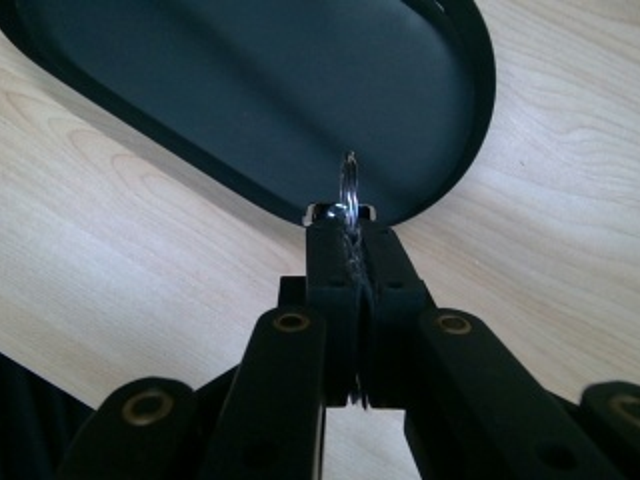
far object the surface at <319, 315> vs the surface at <529, 271>: the surface at <529, 271>
distance to the surface at <45, 435> minus distance to the surface at <285, 319>: 0.239 meters
viewer distance to the surface at <447, 365>: 0.063 meters
